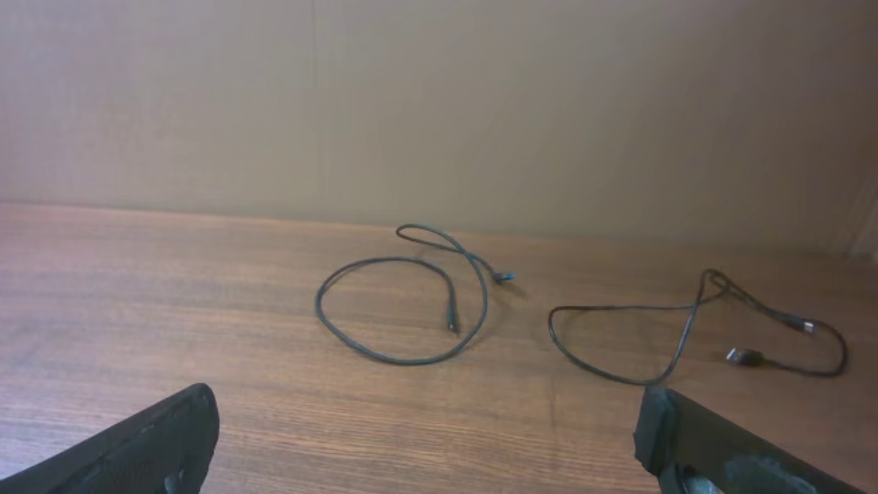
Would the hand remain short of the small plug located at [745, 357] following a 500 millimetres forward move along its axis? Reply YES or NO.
NO
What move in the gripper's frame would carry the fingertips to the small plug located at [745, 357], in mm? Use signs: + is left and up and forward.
-273, -181, 244
